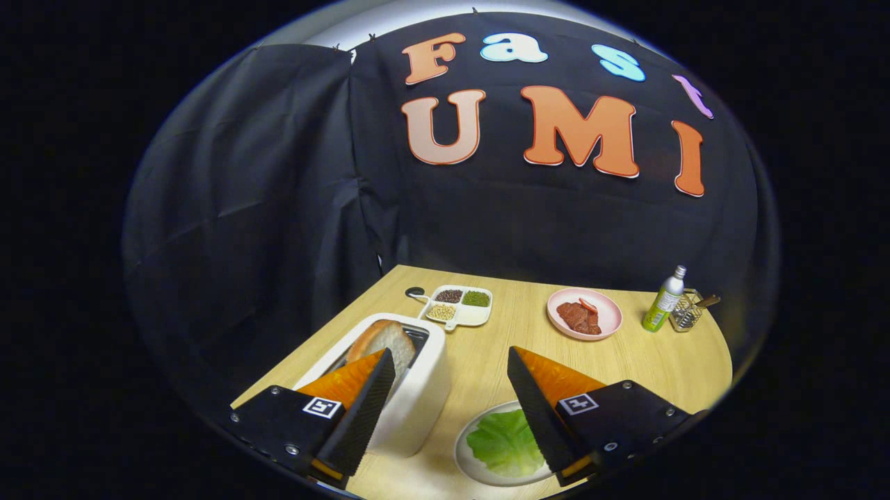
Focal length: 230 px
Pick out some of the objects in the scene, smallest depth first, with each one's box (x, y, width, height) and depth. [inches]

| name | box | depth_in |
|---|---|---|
| white divided tray | [293, 313, 158, 145] | 6.8 |
| orange letter sign | [521, 86, 118, 92] | 16.1 |
| brown meat slice | [557, 303, 44, 32] | 17.7 |
| pink plate | [547, 288, 76, 53] | 18.3 |
| white divided tray | [419, 285, 74, 46] | 20.0 |
| orange letter sign | [401, 90, 85, 75] | 28.4 |

